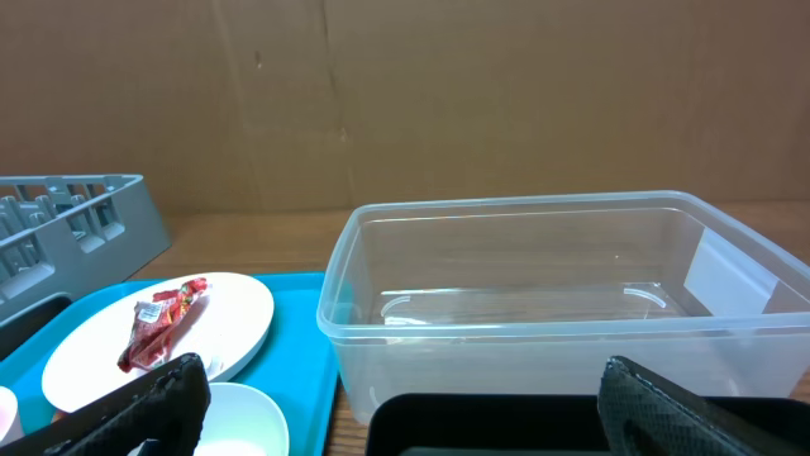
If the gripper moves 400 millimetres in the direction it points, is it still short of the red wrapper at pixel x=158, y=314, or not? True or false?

false

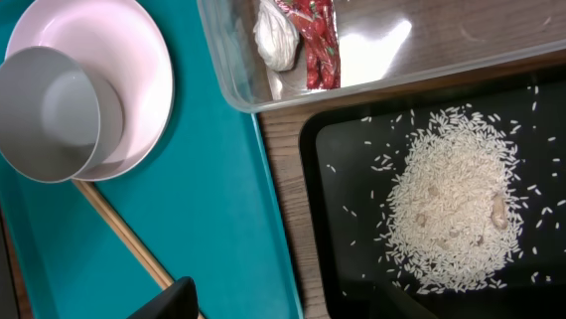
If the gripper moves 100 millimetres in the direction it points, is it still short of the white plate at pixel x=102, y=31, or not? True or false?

true

